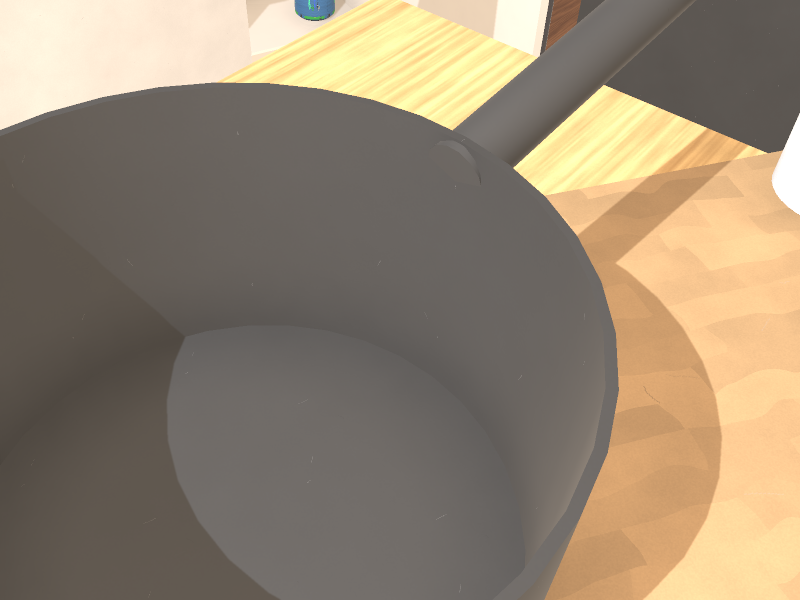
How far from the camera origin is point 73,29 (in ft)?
1.85

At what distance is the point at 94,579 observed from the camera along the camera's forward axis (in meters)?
0.27

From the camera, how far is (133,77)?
625 mm

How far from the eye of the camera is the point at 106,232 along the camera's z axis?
11.37 inches

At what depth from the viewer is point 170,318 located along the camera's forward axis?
329 mm

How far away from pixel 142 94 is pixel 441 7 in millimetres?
1145

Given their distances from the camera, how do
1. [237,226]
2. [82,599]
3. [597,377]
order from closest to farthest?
[597,377] → [82,599] → [237,226]

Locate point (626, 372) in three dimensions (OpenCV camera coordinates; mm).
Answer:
(92, 30, 339)

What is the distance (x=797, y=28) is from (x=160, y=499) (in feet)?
2.24

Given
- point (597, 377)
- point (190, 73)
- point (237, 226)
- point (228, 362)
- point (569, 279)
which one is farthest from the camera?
point (190, 73)

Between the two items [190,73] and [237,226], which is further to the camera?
[190,73]

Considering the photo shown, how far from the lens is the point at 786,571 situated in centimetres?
28.1

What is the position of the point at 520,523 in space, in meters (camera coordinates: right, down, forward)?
(0.041, 0.077, 0.286)

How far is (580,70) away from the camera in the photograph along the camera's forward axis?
0.883 ft

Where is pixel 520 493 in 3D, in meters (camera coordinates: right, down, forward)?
(0.042, 0.067, 0.287)

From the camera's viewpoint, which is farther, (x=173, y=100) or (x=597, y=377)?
(x=173, y=100)

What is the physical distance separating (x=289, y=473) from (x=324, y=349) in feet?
0.19

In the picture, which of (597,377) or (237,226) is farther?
(237,226)

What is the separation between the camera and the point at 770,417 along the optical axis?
1.067ft

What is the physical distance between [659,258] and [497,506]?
15.9 cm

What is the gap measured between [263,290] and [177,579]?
114 mm

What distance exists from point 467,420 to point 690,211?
0.580ft

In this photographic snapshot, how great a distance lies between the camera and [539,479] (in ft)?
0.85
